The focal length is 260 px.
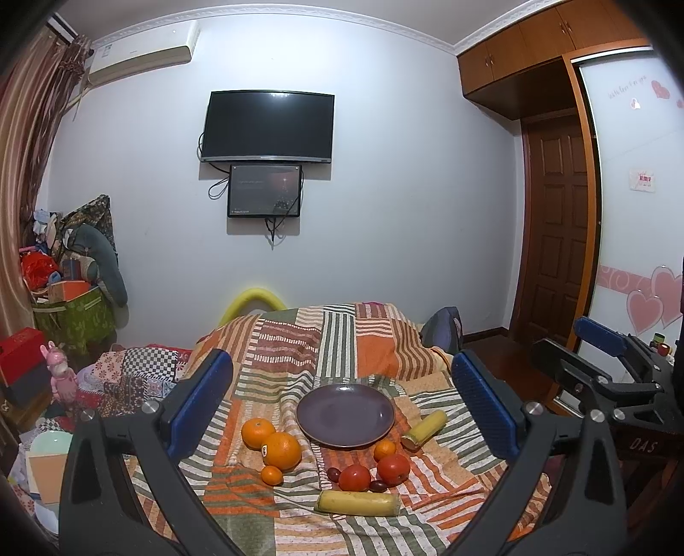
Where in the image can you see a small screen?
(265, 190)

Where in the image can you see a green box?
[75, 317]

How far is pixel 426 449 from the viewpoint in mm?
368

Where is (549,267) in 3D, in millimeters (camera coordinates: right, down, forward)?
(1676, -68, 1652)

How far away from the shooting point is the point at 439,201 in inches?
66.43

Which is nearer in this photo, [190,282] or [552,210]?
[190,282]

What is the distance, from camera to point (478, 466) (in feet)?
0.986

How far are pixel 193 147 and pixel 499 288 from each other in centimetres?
255.6

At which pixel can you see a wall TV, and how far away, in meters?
[267,127], 1.229 meters

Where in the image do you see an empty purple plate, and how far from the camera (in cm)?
[345, 414], 47.7 cm

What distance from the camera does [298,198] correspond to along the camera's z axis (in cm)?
135.5

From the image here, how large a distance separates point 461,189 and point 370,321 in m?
1.414

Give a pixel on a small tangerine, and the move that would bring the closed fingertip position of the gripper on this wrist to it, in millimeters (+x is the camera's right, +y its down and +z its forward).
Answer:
[272,475], offset (-104, 262, 167)

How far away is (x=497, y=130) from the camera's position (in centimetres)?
173.6

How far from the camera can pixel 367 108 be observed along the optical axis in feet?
4.666

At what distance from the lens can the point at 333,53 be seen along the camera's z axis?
1.272 metres

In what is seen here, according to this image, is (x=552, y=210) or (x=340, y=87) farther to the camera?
(x=552, y=210)

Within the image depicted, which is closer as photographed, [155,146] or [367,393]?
[367,393]

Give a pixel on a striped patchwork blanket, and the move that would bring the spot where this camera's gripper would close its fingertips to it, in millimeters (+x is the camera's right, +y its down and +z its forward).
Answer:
[299, 342], offset (-116, 147, 561)

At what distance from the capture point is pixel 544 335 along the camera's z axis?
1.667 meters

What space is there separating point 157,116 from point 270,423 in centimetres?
170.6

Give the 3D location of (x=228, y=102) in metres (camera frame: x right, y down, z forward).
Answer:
(-0.638, -0.965, 1.127)

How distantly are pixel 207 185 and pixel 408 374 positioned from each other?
1.356 meters
